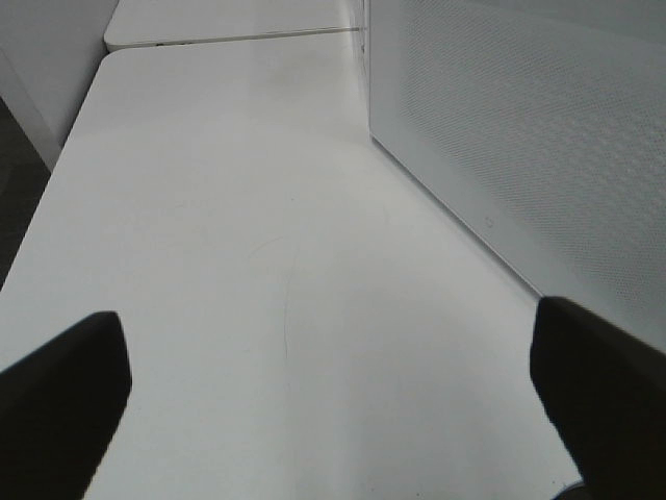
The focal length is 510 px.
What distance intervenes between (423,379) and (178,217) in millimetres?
272

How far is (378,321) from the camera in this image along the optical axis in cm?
40.4

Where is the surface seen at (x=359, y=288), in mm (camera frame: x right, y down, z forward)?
(24, 50, 425)

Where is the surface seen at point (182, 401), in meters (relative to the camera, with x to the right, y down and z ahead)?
(-0.107, 0.125, 0.372)

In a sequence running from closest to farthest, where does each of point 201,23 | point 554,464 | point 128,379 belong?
point 128,379 < point 554,464 < point 201,23

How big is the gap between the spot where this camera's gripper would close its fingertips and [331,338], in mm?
281

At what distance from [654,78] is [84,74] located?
63.8 centimetres

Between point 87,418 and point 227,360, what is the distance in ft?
0.969

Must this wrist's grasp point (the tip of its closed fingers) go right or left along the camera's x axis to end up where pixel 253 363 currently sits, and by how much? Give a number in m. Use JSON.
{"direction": "left", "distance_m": 0.058}

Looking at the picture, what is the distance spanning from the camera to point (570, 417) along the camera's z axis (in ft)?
0.351

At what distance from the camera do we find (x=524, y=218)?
383 millimetres

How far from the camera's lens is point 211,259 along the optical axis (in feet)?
1.492

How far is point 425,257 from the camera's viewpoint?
0.441m

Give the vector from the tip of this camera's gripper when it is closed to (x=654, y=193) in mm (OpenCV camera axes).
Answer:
(174, -50, 158)

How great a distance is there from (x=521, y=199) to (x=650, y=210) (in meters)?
0.099

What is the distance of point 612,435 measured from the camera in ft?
0.306

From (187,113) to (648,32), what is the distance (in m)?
0.477

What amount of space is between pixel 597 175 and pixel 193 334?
0.308m

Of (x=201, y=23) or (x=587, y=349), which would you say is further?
(x=201, y=23)

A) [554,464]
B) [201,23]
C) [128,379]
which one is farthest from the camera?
[201,23]

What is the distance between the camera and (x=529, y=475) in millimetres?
326

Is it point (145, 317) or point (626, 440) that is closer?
point (626, 440)

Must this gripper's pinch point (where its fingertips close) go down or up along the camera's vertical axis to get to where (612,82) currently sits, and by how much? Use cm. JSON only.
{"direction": "up", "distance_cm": 10.8}

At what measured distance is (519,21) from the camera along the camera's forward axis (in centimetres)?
31.1

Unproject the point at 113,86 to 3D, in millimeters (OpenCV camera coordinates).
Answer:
(-270, -175, 645)

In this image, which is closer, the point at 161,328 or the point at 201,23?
the point at 161,328

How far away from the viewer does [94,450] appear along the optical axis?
10.6 cm
